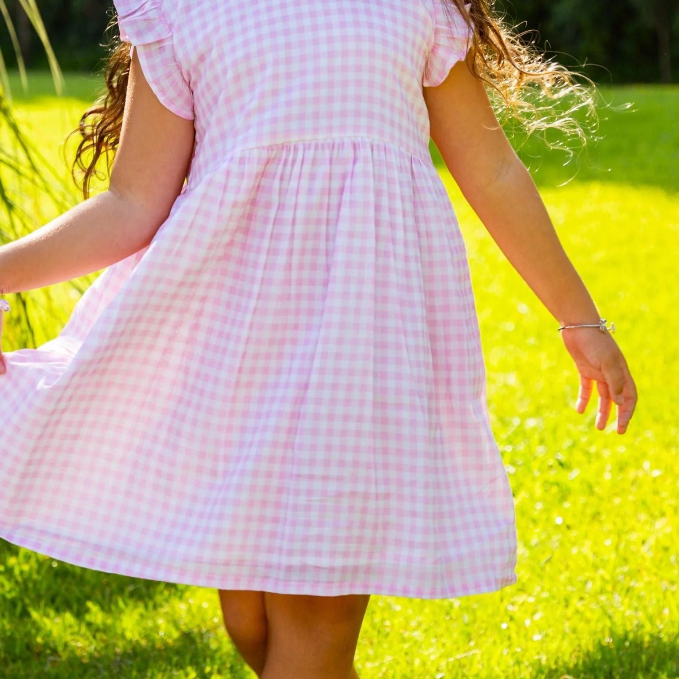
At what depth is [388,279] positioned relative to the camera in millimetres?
3708

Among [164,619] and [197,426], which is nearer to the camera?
[197,426]

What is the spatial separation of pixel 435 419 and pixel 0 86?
2800 mm

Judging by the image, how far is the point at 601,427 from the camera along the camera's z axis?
4081mm

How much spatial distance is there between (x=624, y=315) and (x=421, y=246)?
735 cm

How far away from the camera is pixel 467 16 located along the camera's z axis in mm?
4069

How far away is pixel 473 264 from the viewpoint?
13.6 metres

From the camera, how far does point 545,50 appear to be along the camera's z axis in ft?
12.8

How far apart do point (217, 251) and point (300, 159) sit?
0.15 meters

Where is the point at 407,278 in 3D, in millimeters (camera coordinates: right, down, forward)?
(81, -73, 3741)

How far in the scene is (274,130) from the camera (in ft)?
12.5

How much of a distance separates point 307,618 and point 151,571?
265mm

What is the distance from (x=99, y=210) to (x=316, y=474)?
0.53m

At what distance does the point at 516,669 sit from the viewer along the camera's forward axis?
5450 millimetres

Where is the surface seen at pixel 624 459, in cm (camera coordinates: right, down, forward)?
(71, 30, 791)

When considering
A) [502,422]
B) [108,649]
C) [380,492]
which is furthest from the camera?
[502,422]

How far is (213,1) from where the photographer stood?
3942 millimetres

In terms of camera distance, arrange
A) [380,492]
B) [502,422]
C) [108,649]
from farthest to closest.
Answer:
[502,422] > [108,649] > [380,492]

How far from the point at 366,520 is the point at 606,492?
3840 mm

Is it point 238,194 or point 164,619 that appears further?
point 164,619

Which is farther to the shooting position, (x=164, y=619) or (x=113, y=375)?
(x=164, y=619)

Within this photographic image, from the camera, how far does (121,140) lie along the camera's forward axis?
4043 millimetres

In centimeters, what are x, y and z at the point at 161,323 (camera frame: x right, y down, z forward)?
(-21, -2, 376)
